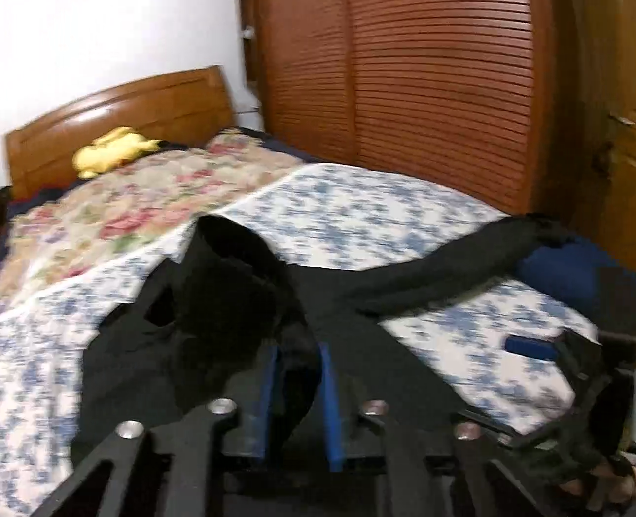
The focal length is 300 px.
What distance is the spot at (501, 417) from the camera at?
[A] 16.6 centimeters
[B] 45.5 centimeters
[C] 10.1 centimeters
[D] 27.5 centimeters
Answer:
D
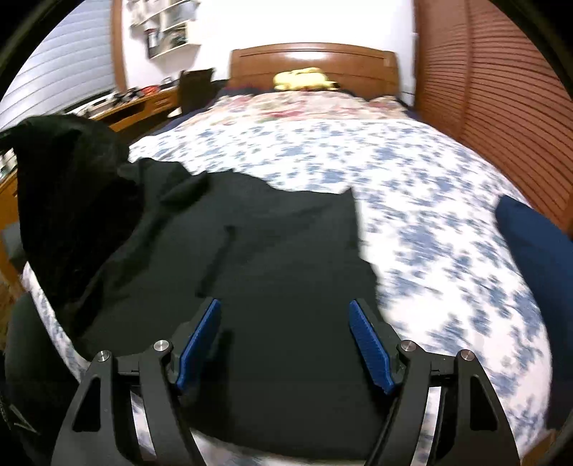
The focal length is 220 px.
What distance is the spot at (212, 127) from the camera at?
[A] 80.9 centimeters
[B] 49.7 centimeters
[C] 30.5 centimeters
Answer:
A
